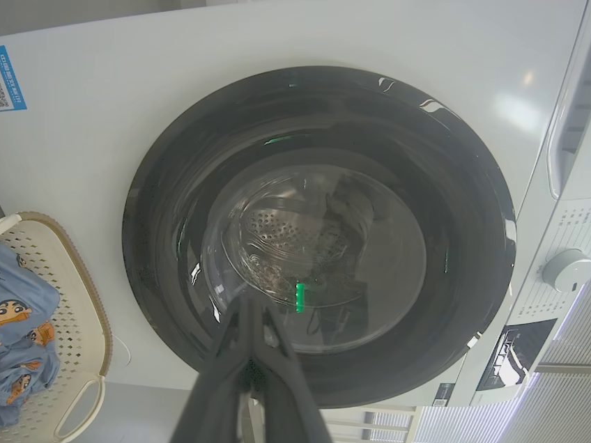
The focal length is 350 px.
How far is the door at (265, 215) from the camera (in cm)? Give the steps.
Actual size: about 44.2 cm
Edges: (133, 177), (504, 286)
Size in the image = sqrt((504 - 133)^2 + (286 - 177)^2) = 387 px
Distance = focal length * actual size / size in the image = 350 * 44.2 / 387 = 40.0 cm
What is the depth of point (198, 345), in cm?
50.6
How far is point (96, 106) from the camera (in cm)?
37.8
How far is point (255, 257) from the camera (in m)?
0.515
